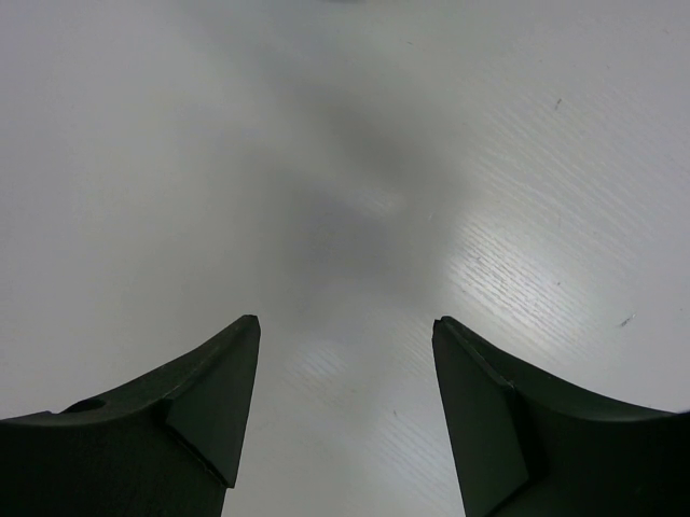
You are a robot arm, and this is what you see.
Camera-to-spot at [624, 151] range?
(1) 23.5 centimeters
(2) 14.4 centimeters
1
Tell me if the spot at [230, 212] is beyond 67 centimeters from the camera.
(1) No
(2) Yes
1
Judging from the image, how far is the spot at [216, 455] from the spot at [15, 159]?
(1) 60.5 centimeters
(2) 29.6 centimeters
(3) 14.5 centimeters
2
